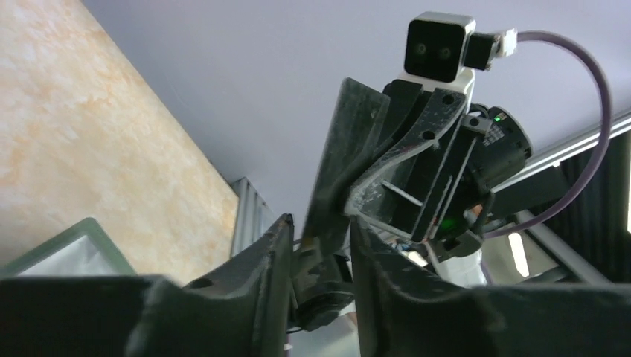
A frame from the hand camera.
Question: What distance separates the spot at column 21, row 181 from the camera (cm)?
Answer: approximately 23.2 cm

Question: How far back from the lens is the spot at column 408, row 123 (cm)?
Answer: approximately 20.9 cm

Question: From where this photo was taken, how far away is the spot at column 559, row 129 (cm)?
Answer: approximately 70.7 cm

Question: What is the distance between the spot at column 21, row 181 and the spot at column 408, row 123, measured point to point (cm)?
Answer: approximately 27.9 cm

